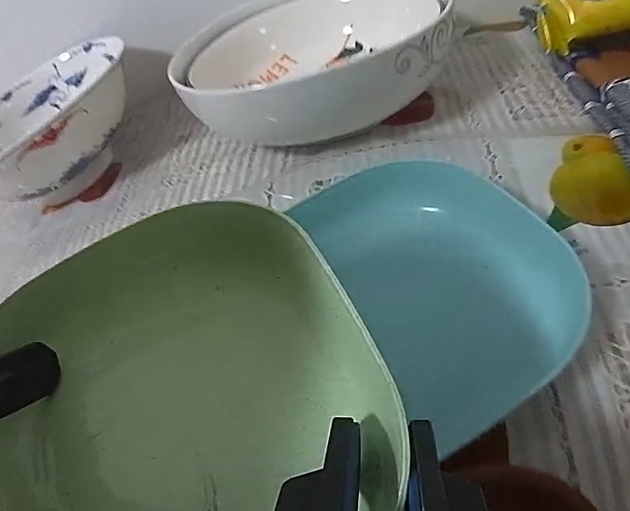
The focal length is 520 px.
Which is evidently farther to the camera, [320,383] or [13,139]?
[13,139]

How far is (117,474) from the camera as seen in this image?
0.15m

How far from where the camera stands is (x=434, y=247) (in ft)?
0.77

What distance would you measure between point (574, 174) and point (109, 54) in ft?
1.25

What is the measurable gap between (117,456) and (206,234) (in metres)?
0.08

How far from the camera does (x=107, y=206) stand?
0.36 metres

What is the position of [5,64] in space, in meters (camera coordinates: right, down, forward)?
(-0.325, -0.203, 0.442)

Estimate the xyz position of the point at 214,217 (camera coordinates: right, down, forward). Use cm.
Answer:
(-3.4, -1.3, 17.3)

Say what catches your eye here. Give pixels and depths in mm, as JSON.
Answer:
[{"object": "large white bowl", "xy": [304, 103], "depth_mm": 273}, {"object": "inner bowl", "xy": [312, 49], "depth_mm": 396}]

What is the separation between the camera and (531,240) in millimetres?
202

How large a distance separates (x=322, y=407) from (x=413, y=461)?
4.6 cm

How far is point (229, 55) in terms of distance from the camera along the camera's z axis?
0.38 metres

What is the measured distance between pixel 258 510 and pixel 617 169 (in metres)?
0.24

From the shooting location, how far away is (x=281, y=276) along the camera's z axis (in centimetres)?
16.4

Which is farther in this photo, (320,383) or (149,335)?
(149,335)

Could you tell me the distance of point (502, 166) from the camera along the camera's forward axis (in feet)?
0.87

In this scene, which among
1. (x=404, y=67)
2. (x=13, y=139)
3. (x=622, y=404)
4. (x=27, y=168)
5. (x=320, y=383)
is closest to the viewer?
(x=320, y=383)

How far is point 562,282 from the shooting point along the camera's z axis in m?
0.18
